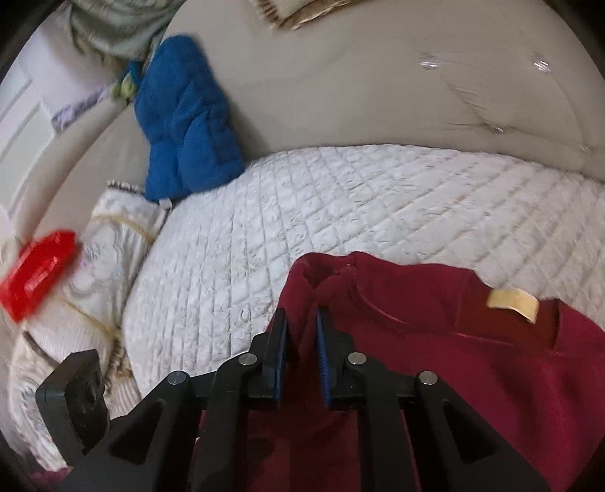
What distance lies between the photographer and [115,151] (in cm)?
58.9

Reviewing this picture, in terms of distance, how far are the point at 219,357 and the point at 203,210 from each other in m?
0.36

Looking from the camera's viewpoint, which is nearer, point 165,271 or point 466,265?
point 466,265

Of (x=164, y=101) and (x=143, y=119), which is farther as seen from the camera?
(x=143, y=119)

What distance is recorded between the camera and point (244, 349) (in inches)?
9.21

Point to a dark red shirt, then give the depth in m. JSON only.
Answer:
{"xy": [473, 363], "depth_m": 0.113}

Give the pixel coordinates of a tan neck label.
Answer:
(512, 301)

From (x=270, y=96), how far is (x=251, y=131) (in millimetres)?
134

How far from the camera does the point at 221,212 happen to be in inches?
17.18

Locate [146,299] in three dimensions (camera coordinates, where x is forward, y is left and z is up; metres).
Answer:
(0.414, 0.339, -0.099)

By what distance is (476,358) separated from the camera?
11.4 centimetres

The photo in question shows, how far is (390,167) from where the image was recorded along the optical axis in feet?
0.93

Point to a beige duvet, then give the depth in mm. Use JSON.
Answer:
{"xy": [340, 76], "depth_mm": 273}

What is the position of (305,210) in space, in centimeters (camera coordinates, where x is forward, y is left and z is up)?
(31.5, -0.3, 6.0)

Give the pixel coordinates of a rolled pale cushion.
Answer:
[98,265]

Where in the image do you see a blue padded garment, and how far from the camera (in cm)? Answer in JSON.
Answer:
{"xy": [182, 121], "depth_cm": 44.6}

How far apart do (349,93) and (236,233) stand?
28.9 centimetres

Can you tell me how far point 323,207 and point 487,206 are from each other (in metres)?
0.20

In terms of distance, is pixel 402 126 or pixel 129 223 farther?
pixel 129 223

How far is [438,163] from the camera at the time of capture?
0.25 m

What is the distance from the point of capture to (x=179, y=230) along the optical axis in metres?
0.51

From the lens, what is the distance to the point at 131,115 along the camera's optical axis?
59.0cm

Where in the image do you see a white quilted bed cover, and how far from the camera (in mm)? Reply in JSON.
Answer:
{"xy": [340, 212], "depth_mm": 280}
